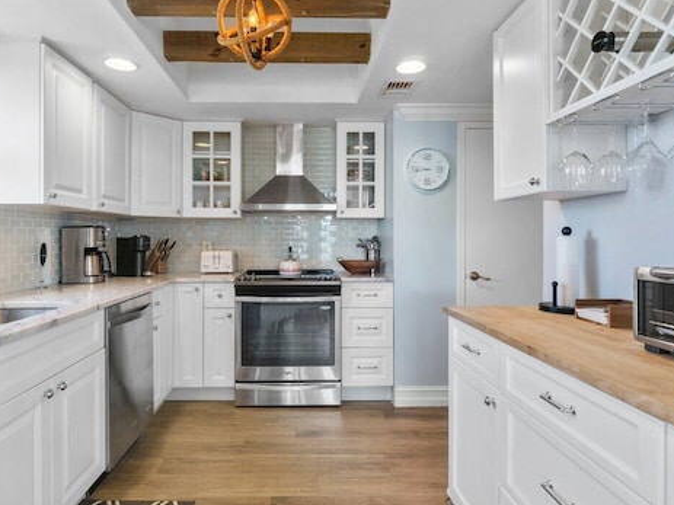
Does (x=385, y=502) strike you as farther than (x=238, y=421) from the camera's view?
No

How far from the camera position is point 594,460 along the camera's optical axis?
1.03 meters

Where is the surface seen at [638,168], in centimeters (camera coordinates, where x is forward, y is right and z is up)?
(143, 95, 27)

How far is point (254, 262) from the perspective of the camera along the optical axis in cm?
396

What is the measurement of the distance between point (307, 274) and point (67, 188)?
189cm

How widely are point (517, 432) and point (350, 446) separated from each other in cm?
147

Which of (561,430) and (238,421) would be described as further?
(238,421)

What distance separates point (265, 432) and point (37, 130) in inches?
84.4

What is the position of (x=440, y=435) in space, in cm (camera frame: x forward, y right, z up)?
(284, 65, -116)

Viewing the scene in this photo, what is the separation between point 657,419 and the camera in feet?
2.79

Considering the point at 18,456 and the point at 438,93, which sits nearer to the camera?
the point at 18,456

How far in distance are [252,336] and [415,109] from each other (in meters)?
2.06

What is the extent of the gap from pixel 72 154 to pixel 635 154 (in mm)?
2667

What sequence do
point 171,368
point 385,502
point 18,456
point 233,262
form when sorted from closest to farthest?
point 18,456 → point 385,502 → point 171,368 → point 233,262

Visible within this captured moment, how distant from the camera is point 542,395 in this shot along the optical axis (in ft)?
4.11

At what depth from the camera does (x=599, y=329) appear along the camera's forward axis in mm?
1509

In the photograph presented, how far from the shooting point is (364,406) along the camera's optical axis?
332 centimetres

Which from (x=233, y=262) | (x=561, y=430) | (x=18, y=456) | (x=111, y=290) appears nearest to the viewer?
(x=561, y=430)

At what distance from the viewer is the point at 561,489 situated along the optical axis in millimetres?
1163

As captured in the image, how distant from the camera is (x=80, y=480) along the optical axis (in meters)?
1.92

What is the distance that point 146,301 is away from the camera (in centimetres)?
266

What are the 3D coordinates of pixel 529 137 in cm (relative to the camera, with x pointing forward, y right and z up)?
(184, 78, 47)

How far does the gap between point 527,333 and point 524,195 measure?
27.9 inches
